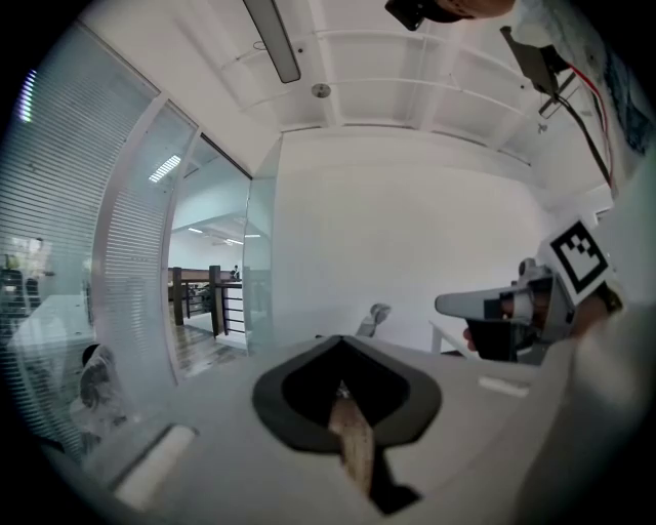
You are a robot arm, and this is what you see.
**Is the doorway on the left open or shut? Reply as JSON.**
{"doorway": "open"}

**Pixel 223,208 to the door at 259,282, how far (centimetres)? Reply in plain English.**
The distance is about 164 centimeters.

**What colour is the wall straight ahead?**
The wall straight ahead is white.

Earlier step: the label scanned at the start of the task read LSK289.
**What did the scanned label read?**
The scanned label read LSK289.

**Pixel 302,194: less than 110 centimeters from camera? Write 1 for yes and 0 for no.**
0

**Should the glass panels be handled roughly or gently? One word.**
Gently

**What's the z-distance of pixel 427,332 from the camera (centimetres)? Reply in plain English.**
That's 141 centimeters.

**How far do you reckon pixel 431,300 is from pixel 355,238 (centimetres)? Reply in plain English.**
Somewhere around 106 centimeters.

